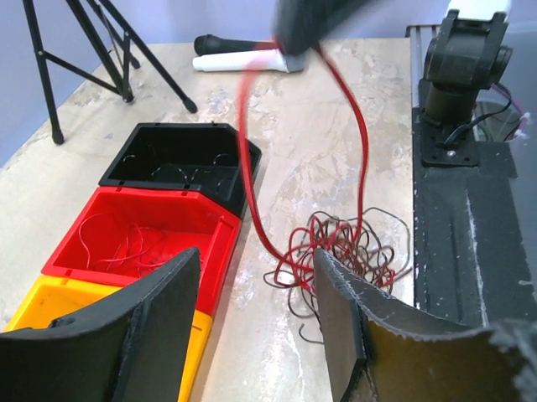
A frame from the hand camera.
Q: Going by the picture, should the yellow bin at [53, 297] be shifted left or right to make it more off-centre?
A: left
Q: For the part of the black bin at [164, 155] to be kept by the crop, which half of the frame should be trimmed off, right or left?
A: right
